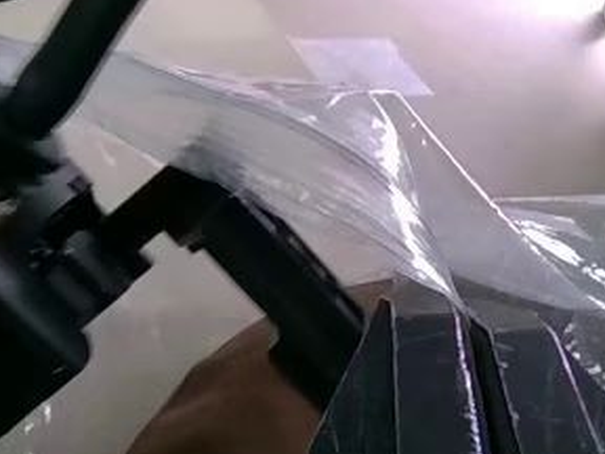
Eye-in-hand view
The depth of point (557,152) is 36.6 centimetres.
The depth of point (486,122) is 36.8 centimetres.
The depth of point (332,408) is 7.5 centimetres.
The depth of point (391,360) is 8.0 centimetres.
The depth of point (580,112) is 39.7 centimetres.
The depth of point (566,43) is 45.3 centimetres.
